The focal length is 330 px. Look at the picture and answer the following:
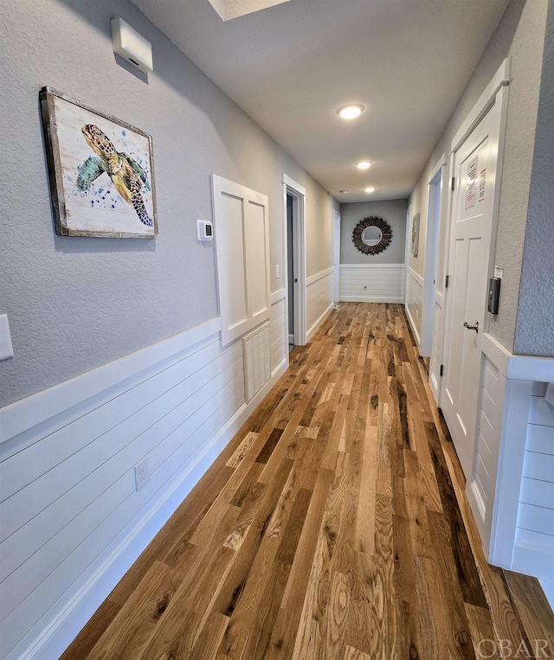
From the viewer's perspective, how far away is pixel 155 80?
149 cm

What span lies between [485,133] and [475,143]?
0.20 m

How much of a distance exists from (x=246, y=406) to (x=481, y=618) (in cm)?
179

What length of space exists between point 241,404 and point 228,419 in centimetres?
24

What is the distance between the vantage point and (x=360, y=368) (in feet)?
12.0

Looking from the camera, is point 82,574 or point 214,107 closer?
point 82,574

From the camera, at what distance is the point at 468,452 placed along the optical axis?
1.77 m

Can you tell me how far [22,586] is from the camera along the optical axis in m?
0.98

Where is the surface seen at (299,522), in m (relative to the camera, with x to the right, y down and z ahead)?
(0.11, 0.95, 1.63)

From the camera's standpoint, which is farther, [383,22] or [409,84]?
[409,84]

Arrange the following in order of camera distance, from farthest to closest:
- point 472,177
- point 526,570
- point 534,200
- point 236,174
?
point 236,174 → point 472,177 → point 526,570 → point 534,200

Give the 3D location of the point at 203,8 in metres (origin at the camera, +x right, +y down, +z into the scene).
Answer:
(-0.31, -1.36, 1.39)

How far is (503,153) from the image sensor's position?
1.37 metres

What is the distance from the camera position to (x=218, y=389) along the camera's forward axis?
2.18m

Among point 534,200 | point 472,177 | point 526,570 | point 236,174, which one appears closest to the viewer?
point 534,200

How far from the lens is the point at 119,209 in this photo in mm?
1282

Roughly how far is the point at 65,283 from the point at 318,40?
165cm

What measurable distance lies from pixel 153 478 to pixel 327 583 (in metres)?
0.89

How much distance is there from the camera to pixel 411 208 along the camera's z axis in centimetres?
590

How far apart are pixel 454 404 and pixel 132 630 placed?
2.08 metres

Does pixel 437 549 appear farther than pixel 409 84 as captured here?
No

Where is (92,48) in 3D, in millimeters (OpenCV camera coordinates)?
(-659, -1006, 1170)

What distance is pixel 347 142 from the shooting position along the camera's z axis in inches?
124
